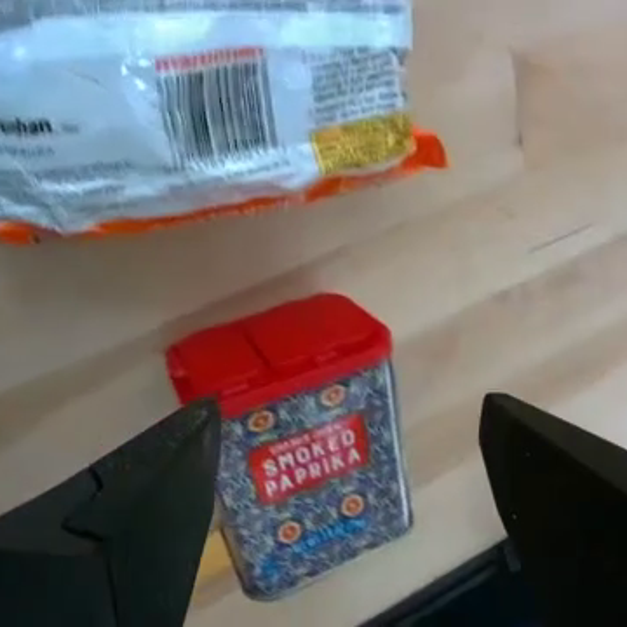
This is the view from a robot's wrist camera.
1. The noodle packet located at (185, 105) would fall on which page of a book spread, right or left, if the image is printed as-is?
left
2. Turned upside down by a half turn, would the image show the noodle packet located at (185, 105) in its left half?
no
